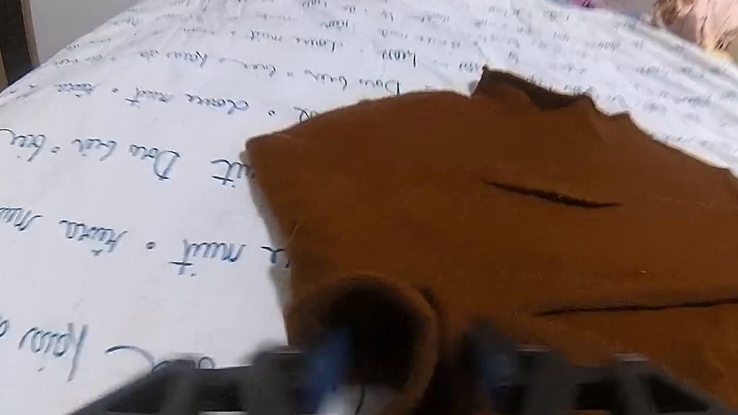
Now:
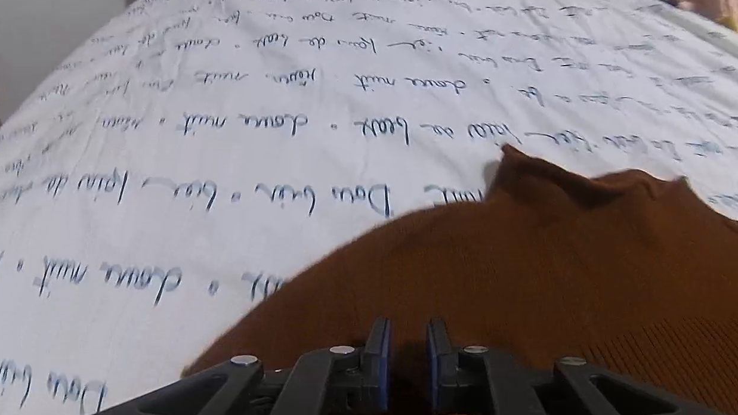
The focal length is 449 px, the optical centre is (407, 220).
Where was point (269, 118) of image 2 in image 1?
[314, 41]
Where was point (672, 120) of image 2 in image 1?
[627, 89]
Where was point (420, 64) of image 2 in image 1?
[426, 30]
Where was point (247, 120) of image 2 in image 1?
[297, 40]
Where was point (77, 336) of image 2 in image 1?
[159, 128]
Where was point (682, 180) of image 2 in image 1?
[625, 114]
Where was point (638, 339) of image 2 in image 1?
[580, 177]
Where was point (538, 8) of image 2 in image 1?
[525, 11]
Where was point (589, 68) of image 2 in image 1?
[561, 51]
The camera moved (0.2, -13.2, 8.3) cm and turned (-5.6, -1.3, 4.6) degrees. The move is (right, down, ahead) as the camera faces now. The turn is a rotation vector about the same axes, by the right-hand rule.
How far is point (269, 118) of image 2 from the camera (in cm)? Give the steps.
Match in image 1: (314, 41)
Lens distortion: too large to triangulate
Depth by eye ≈ 30.7 cm
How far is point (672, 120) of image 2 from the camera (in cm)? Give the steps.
Match in image 1: (627, 89)
Lens distortion: too large to triangulate
Depth by eye ≈ 38.6 cm
